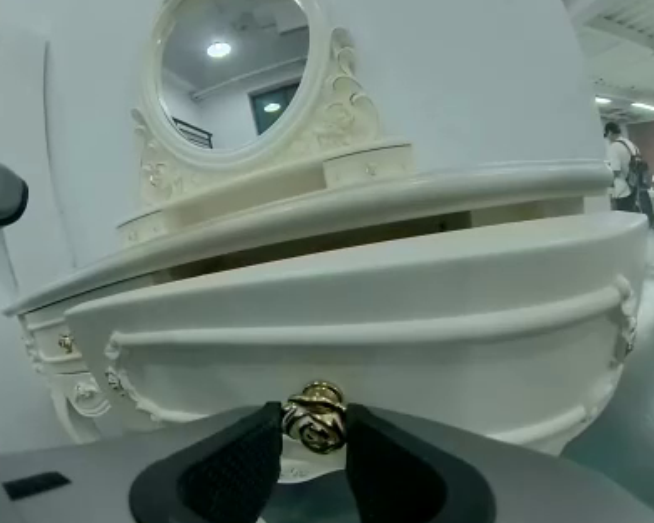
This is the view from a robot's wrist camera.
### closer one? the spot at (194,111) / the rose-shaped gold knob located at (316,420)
The rose-shaped gold knob located at (316,420).

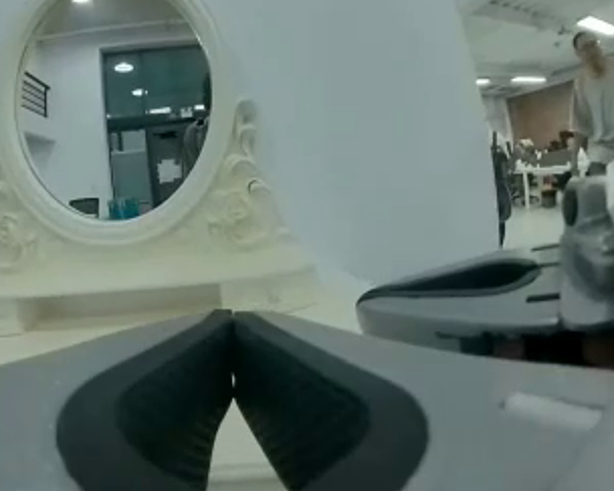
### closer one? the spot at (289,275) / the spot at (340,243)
The spot at (289,275).

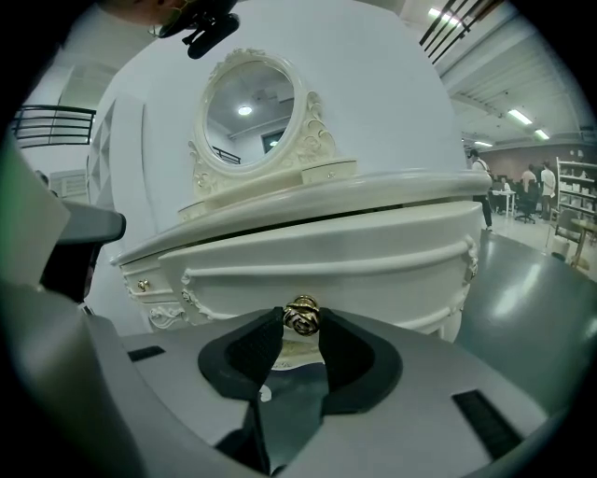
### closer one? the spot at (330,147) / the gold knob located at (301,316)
The gold knob located at (301,316).

